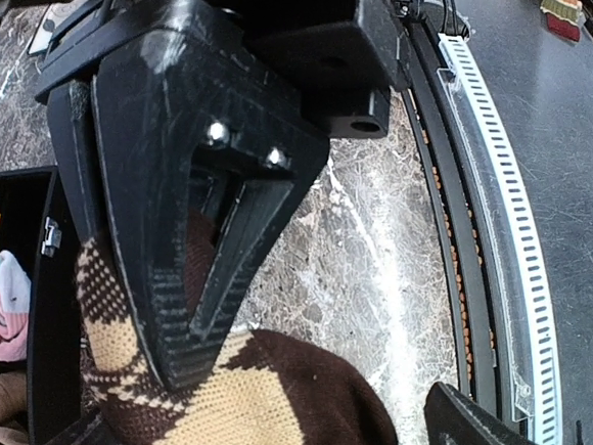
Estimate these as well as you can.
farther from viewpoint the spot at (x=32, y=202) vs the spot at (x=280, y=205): spot at (x=32, y=202)
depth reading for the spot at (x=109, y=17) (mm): 64
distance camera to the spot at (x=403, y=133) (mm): 357
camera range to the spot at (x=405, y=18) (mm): 416
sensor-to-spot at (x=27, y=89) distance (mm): 371
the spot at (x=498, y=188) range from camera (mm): 338
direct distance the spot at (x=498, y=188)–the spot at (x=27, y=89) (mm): 620
